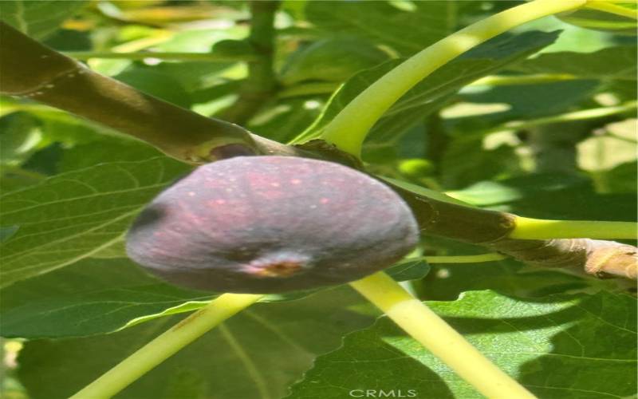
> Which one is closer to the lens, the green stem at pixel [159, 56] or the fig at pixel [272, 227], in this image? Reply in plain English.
The fig is the nearer one.
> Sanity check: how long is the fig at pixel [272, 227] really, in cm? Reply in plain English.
Maybe 4.4 centimetres.
